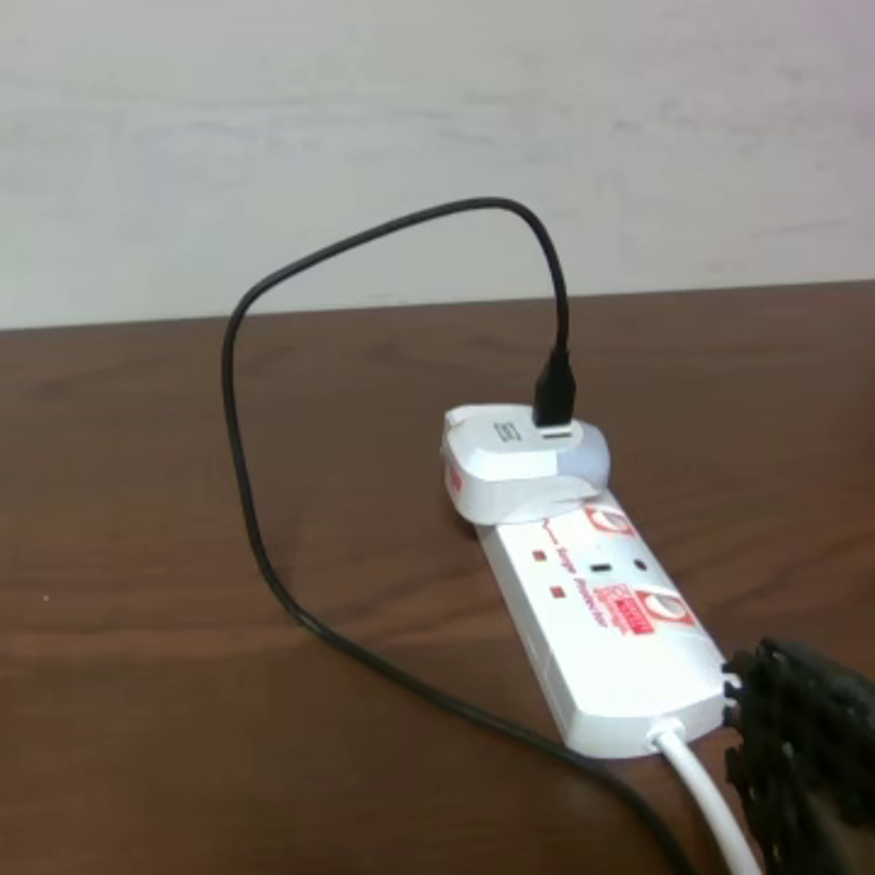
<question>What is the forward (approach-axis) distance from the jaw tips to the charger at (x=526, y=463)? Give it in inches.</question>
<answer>9.1 in</answer>
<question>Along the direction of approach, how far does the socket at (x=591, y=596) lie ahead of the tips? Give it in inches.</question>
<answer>7.0 in</answer>
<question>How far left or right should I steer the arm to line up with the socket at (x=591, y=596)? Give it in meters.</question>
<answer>0.100 m right</answer>
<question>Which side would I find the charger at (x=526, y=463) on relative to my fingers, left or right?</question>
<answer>right</answer>
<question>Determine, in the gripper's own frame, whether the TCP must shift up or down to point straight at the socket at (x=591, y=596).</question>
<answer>down</answer>
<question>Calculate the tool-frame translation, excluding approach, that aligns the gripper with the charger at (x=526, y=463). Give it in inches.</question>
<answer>3.3 in right and 3.2 in down</answer>
